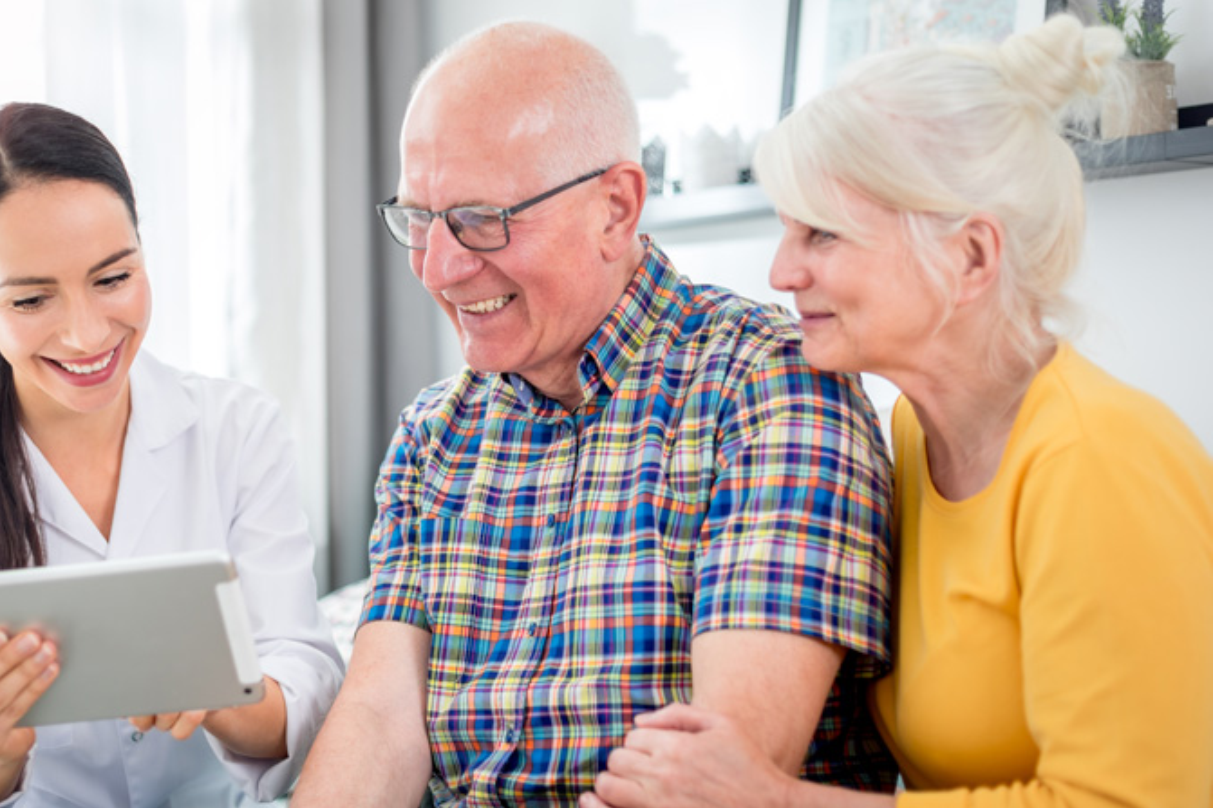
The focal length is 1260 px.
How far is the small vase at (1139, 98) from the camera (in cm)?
208.8
